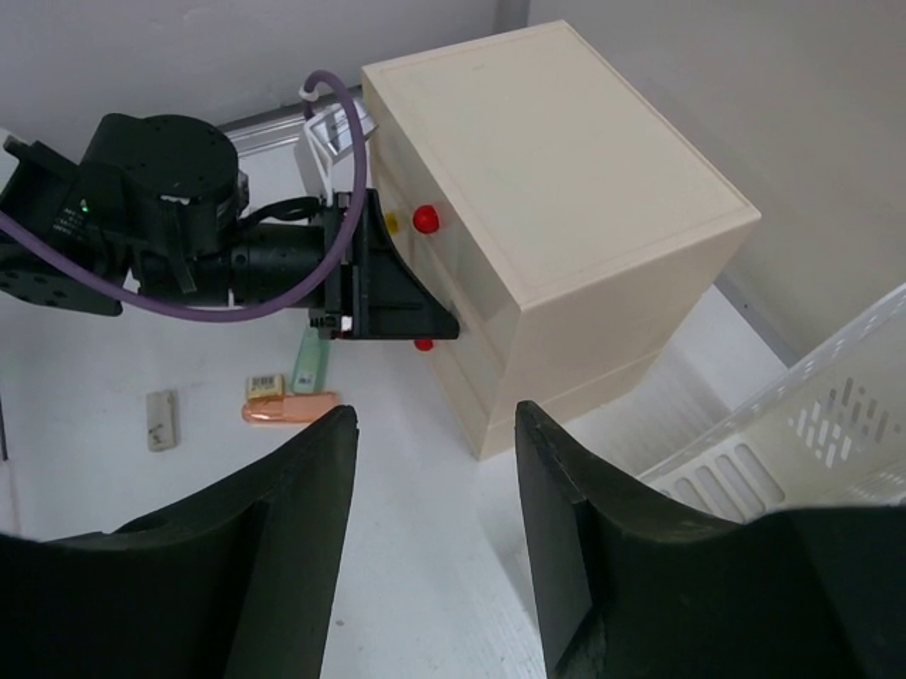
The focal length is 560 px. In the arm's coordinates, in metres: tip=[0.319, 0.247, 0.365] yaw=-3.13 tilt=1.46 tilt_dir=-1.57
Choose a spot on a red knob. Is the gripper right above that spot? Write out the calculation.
Red knob: pixel (426, 219)
Spot straight below the gripper: (413, 609)
Gap right in the picture ≈ -0.003 m
Gap up in the picture ≈ 0.202 m
Picture right, in the arm's axes = (cos(yaw), sin(yaw)) = (cos(-3.13), sin(-3.13)) = (-1.000, -0.012)
Picture up, in the arm's axes = (-sin(yaw), cos(yaw)) = (0.012, -1.000)
Move = gap right × picture right + gap up × picture up = -0.003 × (-1.000, -0.012) + 0.202 × (0.012, -1.000) = (0.005, -0.202) m
Target = tip + move = (0.319, 0.247) + (0.005, -0.202) = (0.324, 0.045) m
Length of the move = √(0.005² + (-0.202)²) = 0.202 m
Lined up (within 0.02 m)? 0.202 ≥ 0.02, so no
